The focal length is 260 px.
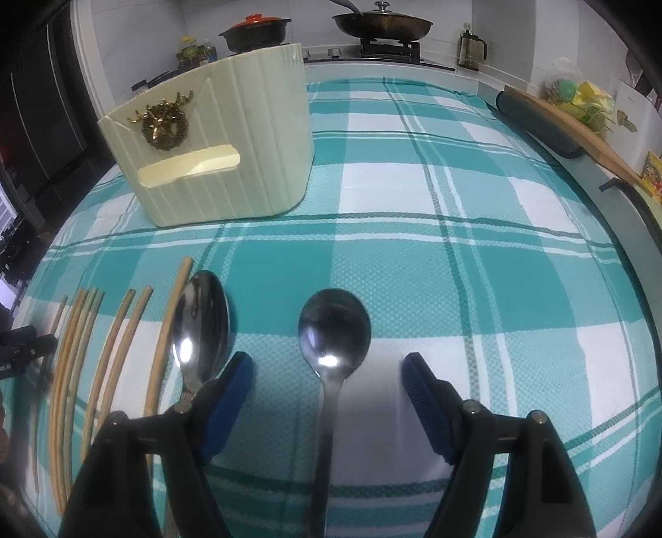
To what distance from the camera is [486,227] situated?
16.6 cm

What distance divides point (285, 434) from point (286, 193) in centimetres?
15.6

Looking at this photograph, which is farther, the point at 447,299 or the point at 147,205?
the point at 147,205

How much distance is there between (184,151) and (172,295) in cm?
9.8

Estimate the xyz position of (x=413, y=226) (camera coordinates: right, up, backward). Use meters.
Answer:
(0.062, 0.043, -0.170)

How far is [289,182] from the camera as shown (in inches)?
6.78

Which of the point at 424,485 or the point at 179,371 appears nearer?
the point at 424,485

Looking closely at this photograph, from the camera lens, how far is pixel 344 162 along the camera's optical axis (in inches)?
8.96

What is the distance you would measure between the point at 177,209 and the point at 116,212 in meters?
0.163

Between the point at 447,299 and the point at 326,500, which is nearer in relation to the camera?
the point at 326,500

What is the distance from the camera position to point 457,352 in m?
0.118

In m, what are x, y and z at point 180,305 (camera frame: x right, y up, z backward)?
(-0.080, -0.010, -0.123)

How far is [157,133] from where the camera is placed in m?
0.117

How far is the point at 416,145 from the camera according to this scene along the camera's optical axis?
24.4cm

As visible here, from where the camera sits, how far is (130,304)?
15.1 cm

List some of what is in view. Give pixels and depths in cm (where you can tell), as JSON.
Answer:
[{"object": "wooden board", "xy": [579, 124]}, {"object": "cream utensil holder", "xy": [214, 145], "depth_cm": 13.4}, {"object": "smaller spoon", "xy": [334, 331], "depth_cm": 11.1}, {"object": "red-lidded pot", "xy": [254, 31]}, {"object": "larger spoon", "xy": [201, 326], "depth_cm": 11.9}, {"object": "pan", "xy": [382, 22]}]

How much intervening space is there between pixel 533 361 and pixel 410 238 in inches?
4.50

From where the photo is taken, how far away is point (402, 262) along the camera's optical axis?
153 millimetres
